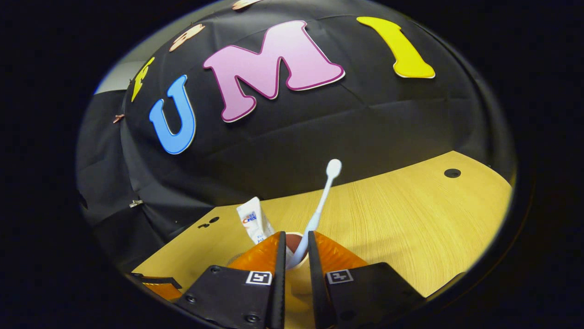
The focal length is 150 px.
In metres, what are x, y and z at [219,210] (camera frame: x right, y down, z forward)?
(-0.351, 0.245, 0.623)

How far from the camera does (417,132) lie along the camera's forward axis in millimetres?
287

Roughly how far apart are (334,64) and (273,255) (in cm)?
40.7

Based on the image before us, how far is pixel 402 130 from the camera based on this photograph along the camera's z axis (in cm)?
29.9

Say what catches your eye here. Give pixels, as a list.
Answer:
- toothbrush handle [316,215]
- toothpaste tube [254,222]

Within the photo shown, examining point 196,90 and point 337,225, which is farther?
point 196,90

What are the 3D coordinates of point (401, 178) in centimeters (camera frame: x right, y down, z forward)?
(28.2, 3.7, 30.5)

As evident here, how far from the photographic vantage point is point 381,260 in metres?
0.13

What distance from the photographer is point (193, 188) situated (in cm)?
55.9

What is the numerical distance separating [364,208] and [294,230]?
0.531 ft

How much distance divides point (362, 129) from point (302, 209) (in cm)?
27.9

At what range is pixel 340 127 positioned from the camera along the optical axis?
34.1cm

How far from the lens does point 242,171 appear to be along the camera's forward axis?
18.63 inches

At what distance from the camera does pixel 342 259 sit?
0.08m

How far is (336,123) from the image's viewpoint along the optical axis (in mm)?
337

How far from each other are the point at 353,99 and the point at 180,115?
0.56 metres

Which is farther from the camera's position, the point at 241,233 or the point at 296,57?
the point at 241,233

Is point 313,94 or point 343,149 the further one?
point 343,149
